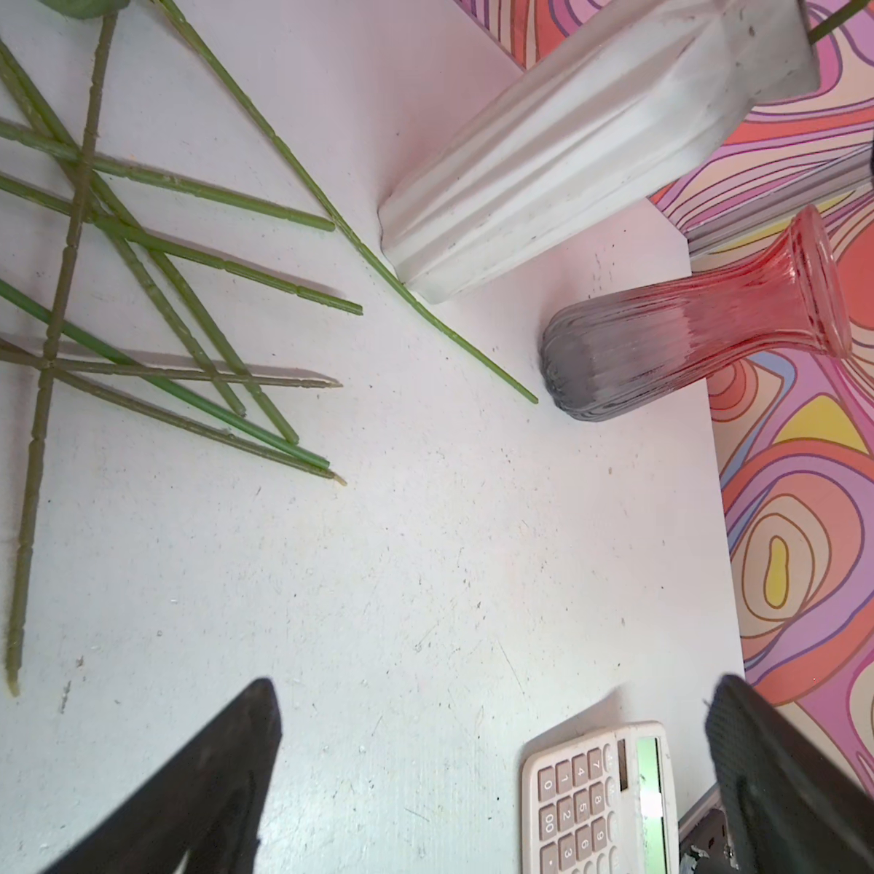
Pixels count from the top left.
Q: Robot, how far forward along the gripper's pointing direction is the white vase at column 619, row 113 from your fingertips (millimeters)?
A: Roughly 189 mm.
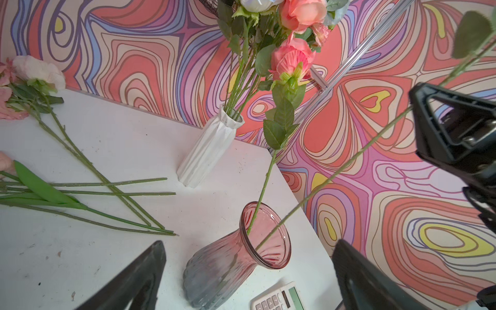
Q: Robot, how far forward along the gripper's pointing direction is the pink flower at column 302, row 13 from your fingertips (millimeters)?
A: Roughly 230 mm.
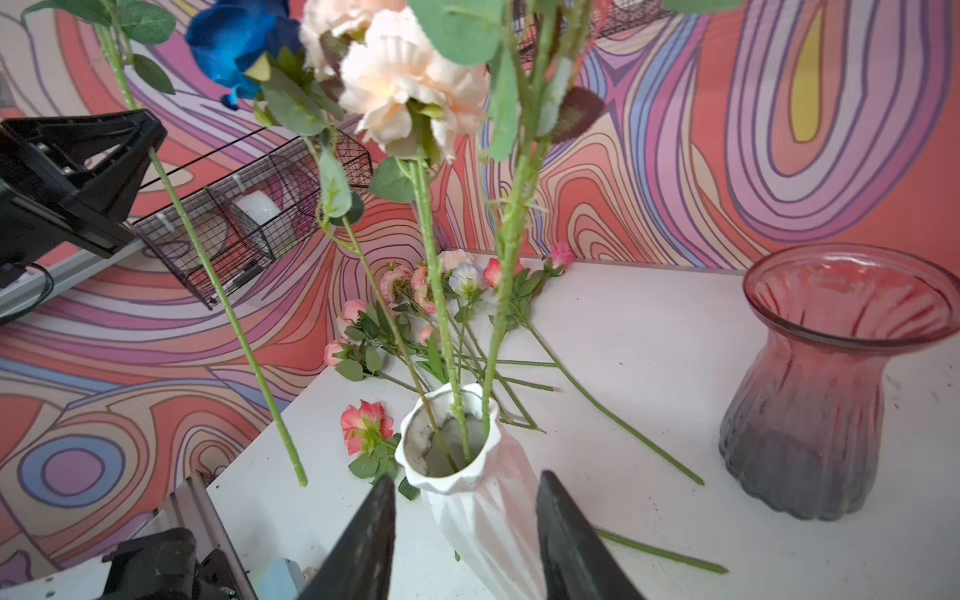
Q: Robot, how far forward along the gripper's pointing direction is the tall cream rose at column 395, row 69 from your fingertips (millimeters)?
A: Roughly 129 mm.
